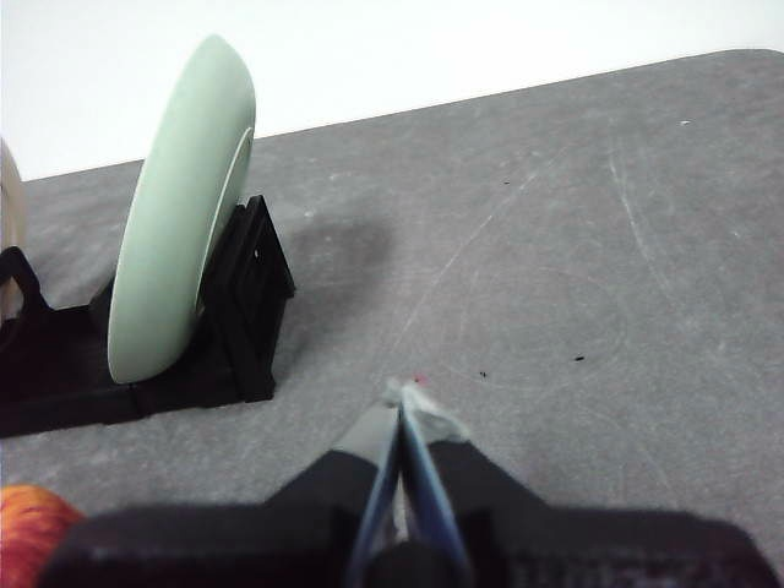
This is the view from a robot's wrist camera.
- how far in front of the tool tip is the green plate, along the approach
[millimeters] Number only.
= 115
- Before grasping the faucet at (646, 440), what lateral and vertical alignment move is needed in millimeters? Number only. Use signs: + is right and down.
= Not in frame
